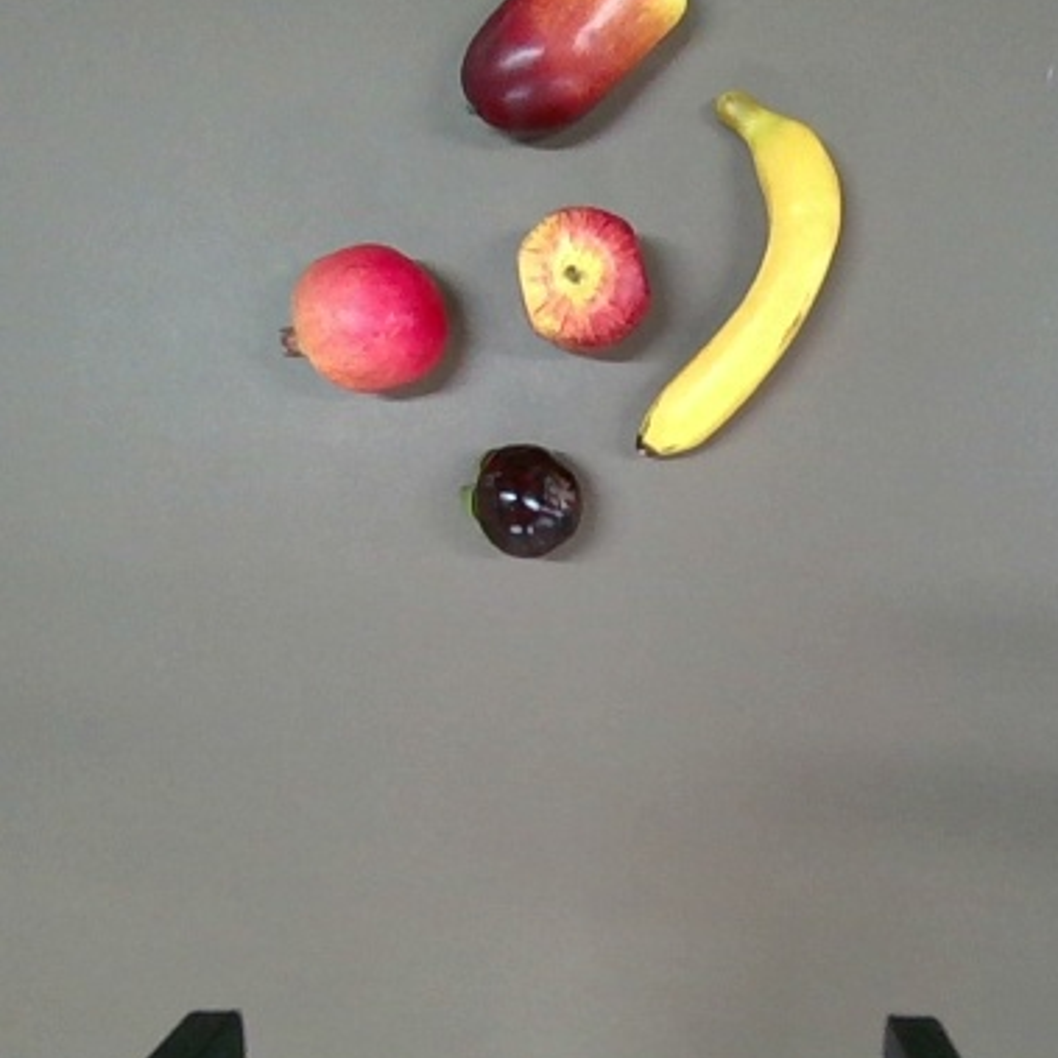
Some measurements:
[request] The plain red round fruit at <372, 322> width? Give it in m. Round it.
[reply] 0.08m
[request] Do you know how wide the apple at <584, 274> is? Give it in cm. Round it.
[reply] 6cm
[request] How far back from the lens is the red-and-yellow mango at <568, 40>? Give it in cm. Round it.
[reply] 53cm
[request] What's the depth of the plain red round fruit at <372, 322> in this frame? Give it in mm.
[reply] 549mm
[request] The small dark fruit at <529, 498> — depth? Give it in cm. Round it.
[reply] 57cm
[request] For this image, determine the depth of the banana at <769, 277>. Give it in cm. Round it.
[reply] 56cm
